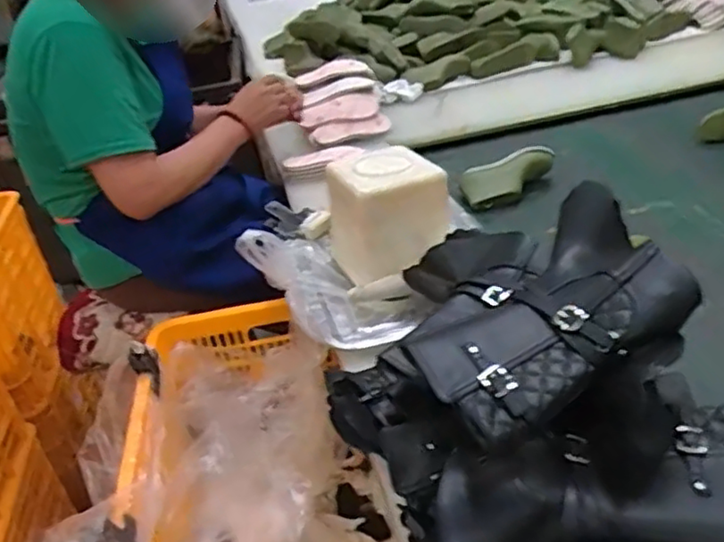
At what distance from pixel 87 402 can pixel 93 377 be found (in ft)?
0.242

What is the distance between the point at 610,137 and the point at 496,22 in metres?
0.645

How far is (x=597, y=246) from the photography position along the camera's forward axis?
61.1cm

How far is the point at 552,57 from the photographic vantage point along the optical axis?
67.85 inches

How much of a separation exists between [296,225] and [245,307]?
186mm

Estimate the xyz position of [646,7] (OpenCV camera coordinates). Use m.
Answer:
(0.813, -0.756, 1.942)

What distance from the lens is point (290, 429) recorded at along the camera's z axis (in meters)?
1.024

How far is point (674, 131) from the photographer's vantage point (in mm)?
1393

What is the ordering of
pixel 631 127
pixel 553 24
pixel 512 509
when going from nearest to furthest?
1. pixel 512 509
2. pixel 631 127
3. pixel 553 24

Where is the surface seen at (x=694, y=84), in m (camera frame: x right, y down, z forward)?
(0.781, -0.440, 1.603)

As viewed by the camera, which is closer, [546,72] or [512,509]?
[512,509]

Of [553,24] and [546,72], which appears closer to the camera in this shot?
[546,72]

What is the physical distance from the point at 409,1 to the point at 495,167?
3.069ft

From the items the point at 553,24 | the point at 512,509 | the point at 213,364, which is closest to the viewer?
the point at 512,509

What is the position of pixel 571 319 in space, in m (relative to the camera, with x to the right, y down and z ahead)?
(0.166, 0.039, 0.534)

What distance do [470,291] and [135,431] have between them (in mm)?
560

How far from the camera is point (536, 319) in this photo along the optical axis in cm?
55.2

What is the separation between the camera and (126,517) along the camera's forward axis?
804 millimetres

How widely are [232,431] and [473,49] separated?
1.175m

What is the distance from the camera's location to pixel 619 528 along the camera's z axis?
0.488 m

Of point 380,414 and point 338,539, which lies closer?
point 380,414

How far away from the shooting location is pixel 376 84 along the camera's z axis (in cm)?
150.1

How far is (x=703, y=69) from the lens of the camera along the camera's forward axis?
1.632m
